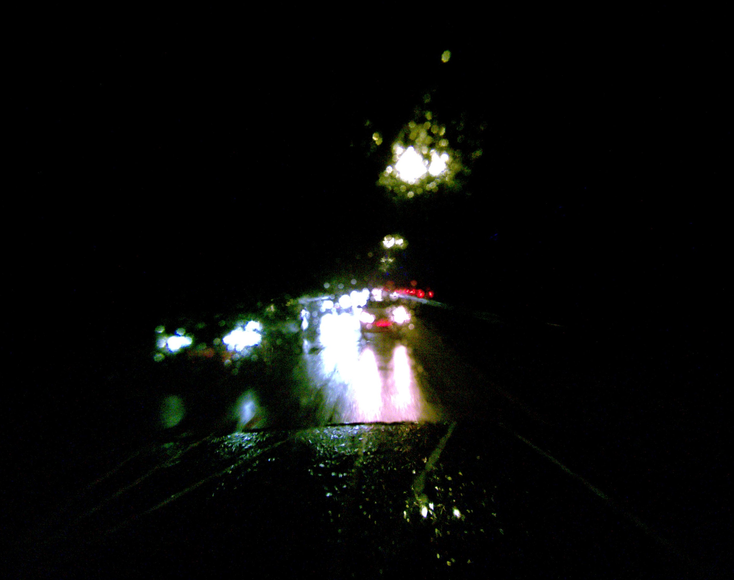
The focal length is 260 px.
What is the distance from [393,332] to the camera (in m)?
8.84

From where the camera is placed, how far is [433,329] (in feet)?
33.3

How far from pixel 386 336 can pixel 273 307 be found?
3851mm

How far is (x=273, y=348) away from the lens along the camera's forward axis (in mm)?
6184

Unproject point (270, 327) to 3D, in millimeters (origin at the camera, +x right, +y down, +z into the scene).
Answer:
(-2333, 833, 6160)

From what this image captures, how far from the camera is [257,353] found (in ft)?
17.7

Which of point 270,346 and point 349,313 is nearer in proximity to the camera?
point 270,346

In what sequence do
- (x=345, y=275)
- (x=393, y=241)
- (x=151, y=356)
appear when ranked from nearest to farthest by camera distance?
(x=151, y=356) < (x=393, y=241) < (x=345, y=275)

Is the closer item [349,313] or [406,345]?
[406,345]

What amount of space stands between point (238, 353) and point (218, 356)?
1.18 feet

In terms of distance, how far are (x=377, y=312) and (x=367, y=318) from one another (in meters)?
0.73

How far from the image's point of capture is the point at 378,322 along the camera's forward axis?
863 centimetres

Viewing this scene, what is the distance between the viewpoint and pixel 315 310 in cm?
2330

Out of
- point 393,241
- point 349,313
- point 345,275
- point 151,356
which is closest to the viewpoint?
point 151,356

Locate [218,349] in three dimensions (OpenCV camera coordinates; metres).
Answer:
(-3.03, 1.15, 5.21)

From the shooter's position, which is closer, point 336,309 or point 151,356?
point 151,356

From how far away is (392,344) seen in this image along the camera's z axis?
7893 millimetres

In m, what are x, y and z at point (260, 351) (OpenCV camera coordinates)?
(-2.34, 1.27, 5.61)

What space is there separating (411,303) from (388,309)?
15132 millimetres

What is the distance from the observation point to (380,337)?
8.86m

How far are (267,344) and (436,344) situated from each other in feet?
15.1

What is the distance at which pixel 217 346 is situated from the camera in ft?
16.3

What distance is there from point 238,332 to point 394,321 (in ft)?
16.9
